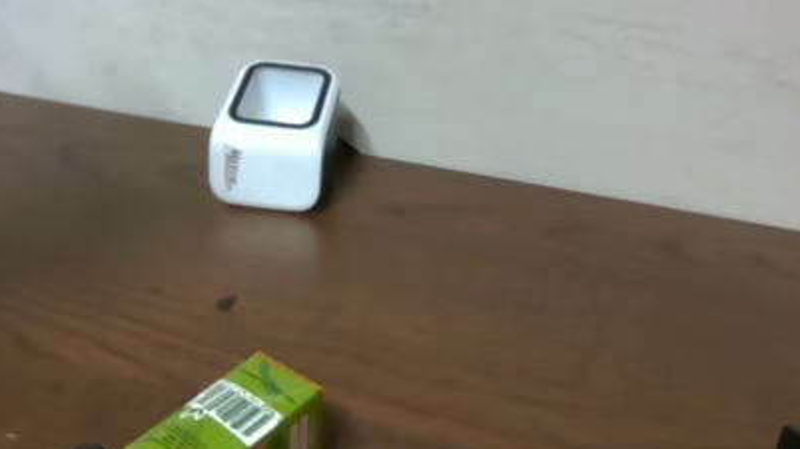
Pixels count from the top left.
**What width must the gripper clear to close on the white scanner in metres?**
0.089 m.

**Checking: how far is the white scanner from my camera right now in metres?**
0.487 m.

